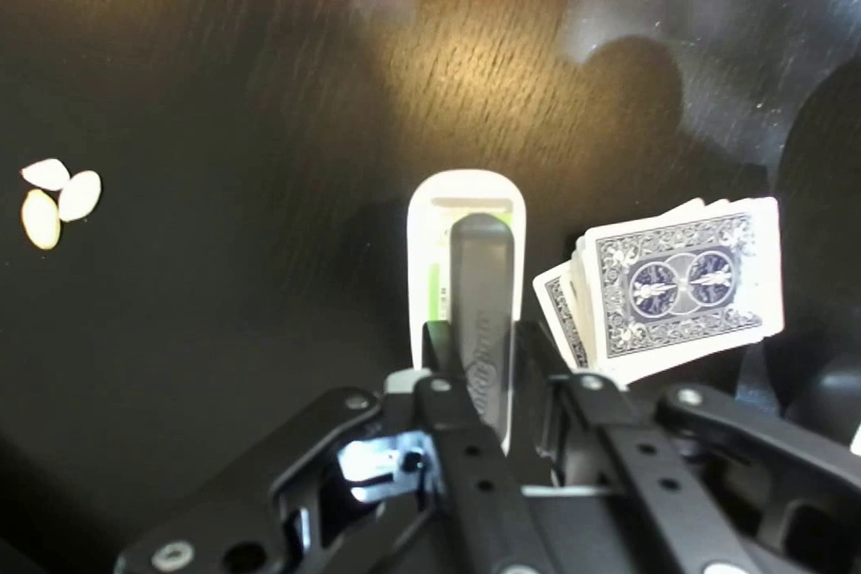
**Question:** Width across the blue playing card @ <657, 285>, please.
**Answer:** Approximately 6 cm.

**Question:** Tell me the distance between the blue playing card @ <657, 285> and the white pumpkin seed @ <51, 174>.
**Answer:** Around 26 cm.

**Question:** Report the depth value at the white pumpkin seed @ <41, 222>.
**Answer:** It's about 23 cm away.

